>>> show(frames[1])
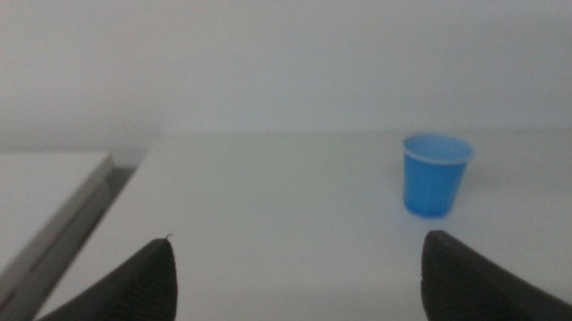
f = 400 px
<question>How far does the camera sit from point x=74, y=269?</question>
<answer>About 15.0 inches.</answer>
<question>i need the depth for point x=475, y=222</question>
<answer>About 16.8 inches.</answer>
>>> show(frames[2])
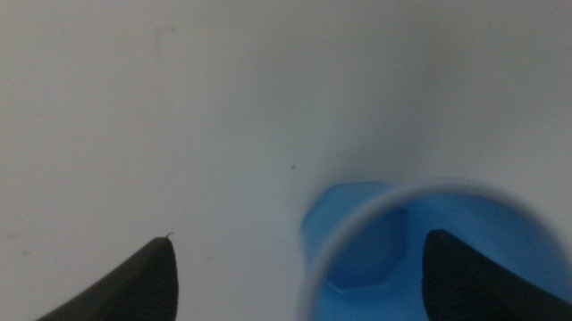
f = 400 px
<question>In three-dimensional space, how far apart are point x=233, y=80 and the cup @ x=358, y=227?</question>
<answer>About 3.2 inches.</answer>
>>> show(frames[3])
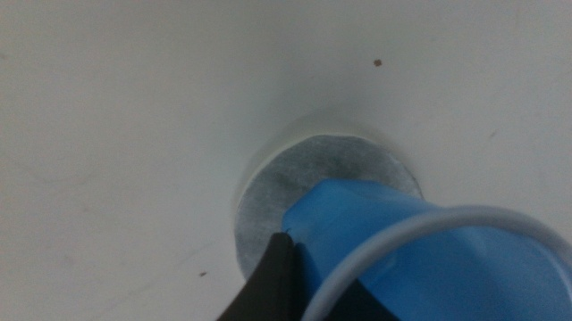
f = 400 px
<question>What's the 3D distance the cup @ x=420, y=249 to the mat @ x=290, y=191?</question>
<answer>About 2.4 inches.</answer>
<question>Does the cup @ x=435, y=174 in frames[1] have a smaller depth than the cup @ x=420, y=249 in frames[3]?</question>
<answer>Nope.</answer>
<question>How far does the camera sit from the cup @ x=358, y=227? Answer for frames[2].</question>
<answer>About 6.8 inches.</answer>
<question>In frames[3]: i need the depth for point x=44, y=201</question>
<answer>About 6.3 inches.</answer>
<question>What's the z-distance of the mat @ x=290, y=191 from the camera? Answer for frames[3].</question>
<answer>About 6.3 inches.</answer>
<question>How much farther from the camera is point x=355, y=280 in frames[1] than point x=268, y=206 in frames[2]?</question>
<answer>7.1 inches.</answer>
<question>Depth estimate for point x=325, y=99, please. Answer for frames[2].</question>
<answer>About 6.7 inches.</answer>
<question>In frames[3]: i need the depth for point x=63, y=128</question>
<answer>About 6.2 inches.</answer>
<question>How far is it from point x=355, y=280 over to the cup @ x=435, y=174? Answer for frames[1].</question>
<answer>About 5.6 inches.</answer>
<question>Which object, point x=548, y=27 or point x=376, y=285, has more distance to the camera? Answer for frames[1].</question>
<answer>Point x=548, y=27.</answer>
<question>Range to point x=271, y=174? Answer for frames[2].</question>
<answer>About 6.8 inches.</answer>
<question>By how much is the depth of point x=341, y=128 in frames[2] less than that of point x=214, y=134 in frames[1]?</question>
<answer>18.6 inches.</answer>
